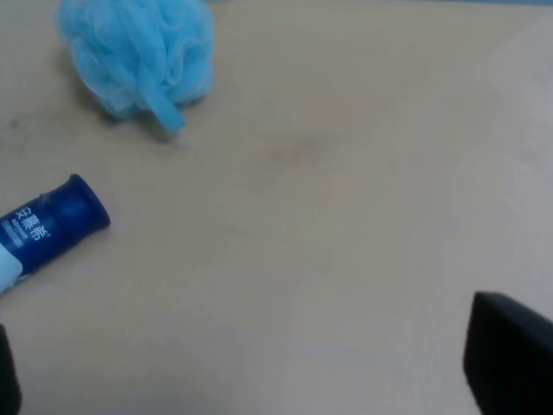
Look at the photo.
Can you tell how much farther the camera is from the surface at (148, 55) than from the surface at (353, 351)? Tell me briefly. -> 7 cm, approximately.
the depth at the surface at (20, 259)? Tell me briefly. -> 39 cm from the camera.
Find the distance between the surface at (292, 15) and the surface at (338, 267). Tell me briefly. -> Estimated: 32 cm.
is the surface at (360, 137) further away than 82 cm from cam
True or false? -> False
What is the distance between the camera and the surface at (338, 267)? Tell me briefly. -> That's 41 cm.
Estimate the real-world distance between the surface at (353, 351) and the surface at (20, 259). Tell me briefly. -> About 24 cm, straight-line.
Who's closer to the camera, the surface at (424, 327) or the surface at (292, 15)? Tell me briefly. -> The surface at (424, 327) is closest.
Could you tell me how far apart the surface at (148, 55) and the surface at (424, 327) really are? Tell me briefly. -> About 30 cm, straight-line.
